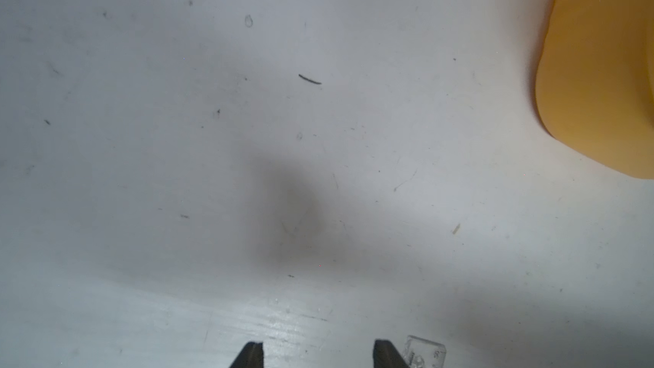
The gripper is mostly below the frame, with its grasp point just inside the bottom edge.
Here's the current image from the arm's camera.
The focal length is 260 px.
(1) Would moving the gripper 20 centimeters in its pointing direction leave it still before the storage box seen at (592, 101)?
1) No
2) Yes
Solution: 1
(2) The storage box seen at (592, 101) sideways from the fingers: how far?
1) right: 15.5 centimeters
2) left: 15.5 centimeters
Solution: 1
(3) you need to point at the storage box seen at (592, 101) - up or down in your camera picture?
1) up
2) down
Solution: 1
